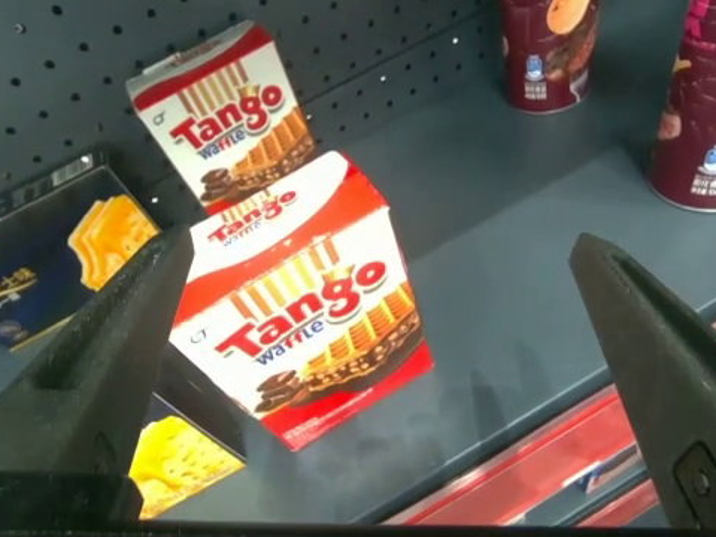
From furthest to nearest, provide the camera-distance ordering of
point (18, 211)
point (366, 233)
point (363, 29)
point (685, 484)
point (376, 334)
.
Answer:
point (363, 29)
point (18, 211)
point (376, 334)
point (366, 233)
point (685, 484)

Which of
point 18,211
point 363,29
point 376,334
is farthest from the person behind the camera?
point 363,29

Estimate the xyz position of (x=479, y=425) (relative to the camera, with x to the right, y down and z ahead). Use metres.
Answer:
(0.066, 0.086, 0.268)

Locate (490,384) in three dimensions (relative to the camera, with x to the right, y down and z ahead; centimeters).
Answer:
(7.5, 6.6, 28.1)

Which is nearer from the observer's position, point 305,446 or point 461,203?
point 305,446

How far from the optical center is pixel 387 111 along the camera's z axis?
450 mm

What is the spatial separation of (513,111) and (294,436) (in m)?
0.32

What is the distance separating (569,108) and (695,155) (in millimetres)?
140

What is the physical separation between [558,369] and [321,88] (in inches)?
11.19

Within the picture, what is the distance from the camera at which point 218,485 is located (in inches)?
11.06

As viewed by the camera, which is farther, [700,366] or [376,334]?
[376,334]

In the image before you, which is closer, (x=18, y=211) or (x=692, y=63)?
(x=692, y=63)

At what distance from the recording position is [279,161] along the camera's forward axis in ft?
1.23

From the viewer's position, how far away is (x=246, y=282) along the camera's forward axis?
18.2 centimetres

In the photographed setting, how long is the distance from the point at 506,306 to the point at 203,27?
283 millimetres

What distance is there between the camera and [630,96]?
1.326 ft

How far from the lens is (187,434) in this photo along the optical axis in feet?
0.78

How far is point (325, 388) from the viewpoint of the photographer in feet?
0.83

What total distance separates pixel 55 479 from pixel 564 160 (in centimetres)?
38.5

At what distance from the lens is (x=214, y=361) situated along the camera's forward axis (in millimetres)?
199

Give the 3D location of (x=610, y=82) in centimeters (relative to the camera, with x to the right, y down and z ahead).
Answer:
(21.4, -15.7, 42.1)

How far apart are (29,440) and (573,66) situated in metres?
0.42

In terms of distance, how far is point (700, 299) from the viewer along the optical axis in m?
0.28
